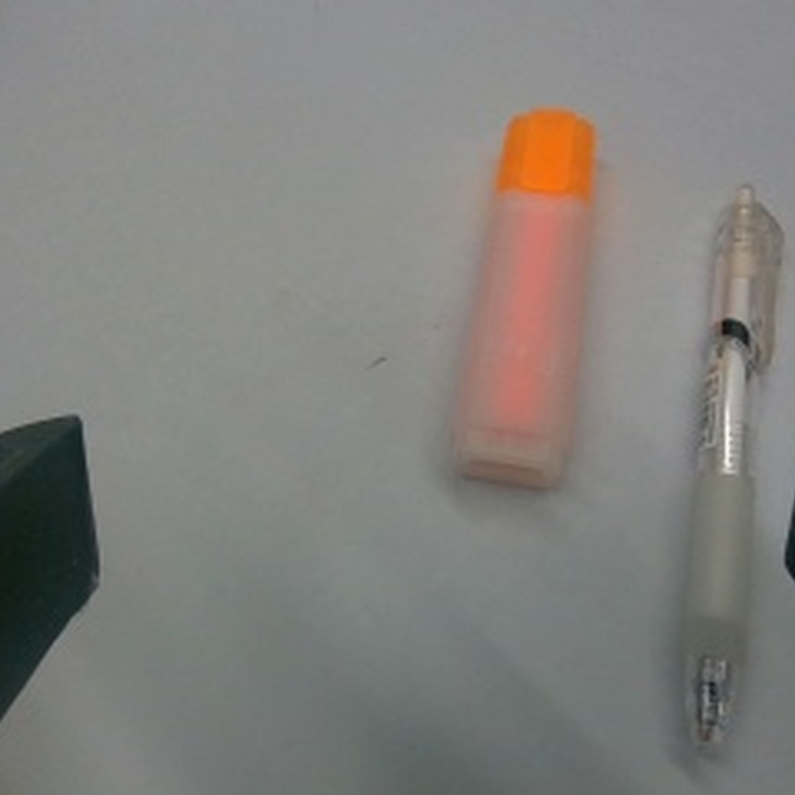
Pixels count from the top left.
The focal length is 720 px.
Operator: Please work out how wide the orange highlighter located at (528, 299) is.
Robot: Approximately 2.6 centimeters.
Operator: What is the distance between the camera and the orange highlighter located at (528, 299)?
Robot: That's 17.0 centimeters.
